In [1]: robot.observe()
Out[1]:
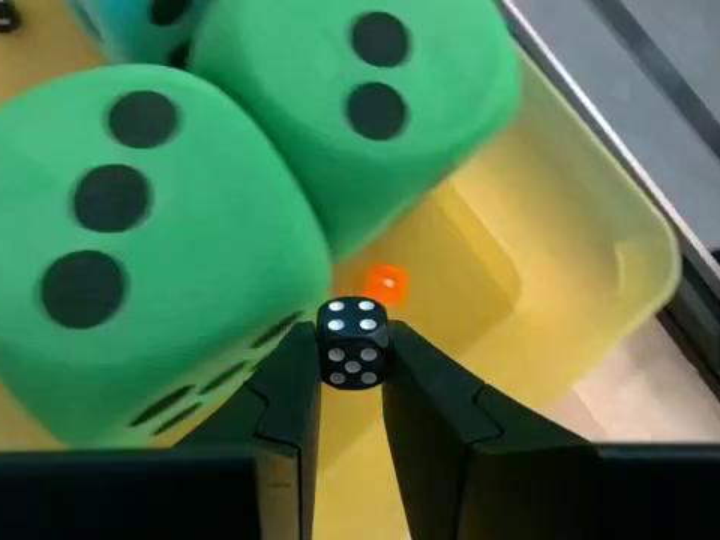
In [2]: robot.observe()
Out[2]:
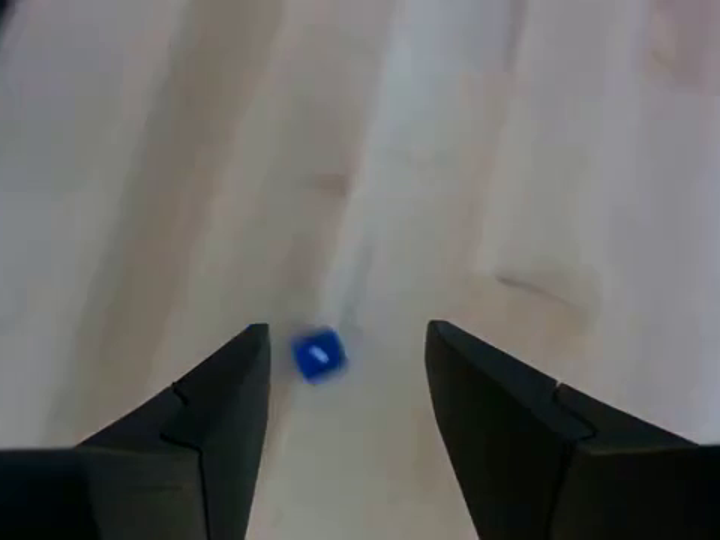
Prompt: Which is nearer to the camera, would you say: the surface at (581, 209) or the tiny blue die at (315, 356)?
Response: the tiny blue die at (315, 356)

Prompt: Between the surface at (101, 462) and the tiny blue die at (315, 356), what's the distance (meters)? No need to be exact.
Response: 0.11 metres

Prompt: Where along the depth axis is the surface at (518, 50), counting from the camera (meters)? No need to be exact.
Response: 0.19 metres

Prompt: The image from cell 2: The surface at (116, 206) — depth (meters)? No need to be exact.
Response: 0.16 metres

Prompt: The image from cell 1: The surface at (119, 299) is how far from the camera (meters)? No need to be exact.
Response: 0.10 metres

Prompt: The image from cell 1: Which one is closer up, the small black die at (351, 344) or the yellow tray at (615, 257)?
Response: the small black die

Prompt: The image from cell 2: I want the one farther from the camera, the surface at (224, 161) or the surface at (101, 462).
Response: the surface at (224, 161)

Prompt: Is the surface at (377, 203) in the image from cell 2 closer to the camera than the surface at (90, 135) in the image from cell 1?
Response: no

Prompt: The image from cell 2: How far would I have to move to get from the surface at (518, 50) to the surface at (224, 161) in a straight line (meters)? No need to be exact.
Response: 0.12 metres

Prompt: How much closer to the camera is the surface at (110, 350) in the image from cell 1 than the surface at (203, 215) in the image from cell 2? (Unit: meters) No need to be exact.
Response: 0.07 metres

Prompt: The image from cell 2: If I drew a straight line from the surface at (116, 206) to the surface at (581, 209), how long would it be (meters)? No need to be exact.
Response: 0.16 metres

